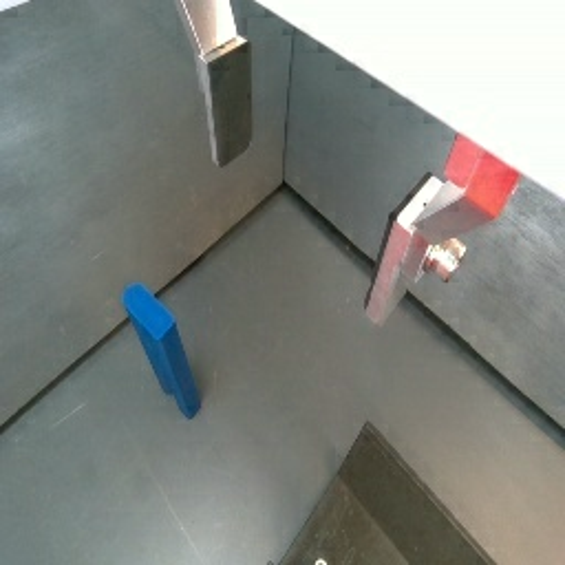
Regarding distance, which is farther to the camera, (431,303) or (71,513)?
(431,303)

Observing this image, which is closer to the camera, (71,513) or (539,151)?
(539,151)

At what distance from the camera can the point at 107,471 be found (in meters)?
0.269

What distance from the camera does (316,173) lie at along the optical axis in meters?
0.390

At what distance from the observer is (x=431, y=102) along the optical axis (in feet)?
0.244

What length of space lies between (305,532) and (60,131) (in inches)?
12.25

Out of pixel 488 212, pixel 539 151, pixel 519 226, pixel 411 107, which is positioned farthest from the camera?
pixel 411 107

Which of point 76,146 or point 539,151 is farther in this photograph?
point 76,146

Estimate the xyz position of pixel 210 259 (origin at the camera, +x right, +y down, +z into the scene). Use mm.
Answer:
(-69, -20, 367)

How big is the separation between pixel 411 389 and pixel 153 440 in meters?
0.221

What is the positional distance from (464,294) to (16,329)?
0.385 metres

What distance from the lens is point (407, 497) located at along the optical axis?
0.234m

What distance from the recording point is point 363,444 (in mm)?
249

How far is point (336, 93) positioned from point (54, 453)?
37.1 cm

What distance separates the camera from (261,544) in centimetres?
24.6

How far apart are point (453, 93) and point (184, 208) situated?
0.308 metres

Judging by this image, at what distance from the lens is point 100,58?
305 millimetres

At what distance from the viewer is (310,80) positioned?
394 millimetres

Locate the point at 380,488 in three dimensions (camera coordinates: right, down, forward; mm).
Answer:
(74, 109, 243)

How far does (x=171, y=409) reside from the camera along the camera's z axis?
0.292 meters

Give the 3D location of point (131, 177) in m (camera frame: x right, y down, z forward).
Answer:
(-0.135, -0.075, 0.321)

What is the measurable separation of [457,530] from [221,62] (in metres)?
0.242

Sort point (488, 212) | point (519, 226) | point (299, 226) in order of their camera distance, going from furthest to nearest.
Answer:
point (299, 226) > point (519, 226) > point (488, 212)
